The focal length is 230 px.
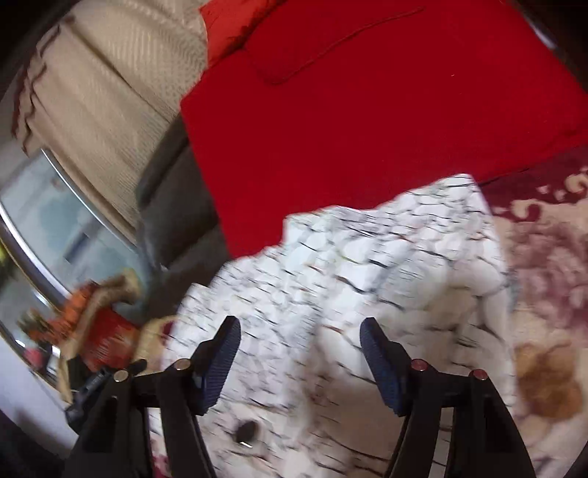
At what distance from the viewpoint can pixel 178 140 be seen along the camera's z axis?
0.501 m

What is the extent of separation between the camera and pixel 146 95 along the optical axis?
46.6 centimetres

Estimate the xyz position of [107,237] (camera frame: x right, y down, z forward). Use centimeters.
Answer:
(-97.2, -9.2, 85.9)

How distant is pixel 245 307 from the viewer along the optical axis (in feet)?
0.963

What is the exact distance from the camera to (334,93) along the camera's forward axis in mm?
236

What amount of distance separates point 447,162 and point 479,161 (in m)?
0.045

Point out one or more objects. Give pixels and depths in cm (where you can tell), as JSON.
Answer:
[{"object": "red cloth", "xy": [368, 110], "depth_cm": 22.8}, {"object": "garment", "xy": [349, 276]}]

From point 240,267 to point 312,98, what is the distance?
27.5 cm

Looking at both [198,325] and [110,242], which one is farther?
[110,242]

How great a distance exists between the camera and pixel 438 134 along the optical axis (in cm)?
20.0

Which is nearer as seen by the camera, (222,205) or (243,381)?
(243,381)

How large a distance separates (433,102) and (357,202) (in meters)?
0.169

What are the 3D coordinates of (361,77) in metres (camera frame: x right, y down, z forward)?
(0.085, -0.228, 0.213)

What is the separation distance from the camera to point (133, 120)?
532 millimetres

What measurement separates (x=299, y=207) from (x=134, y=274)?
856mm

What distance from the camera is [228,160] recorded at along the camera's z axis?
339 millimetres

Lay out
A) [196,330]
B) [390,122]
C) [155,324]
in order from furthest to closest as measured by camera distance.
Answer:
[155,324] → [196,330] → [390,122]

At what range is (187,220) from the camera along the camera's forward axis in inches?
23.01
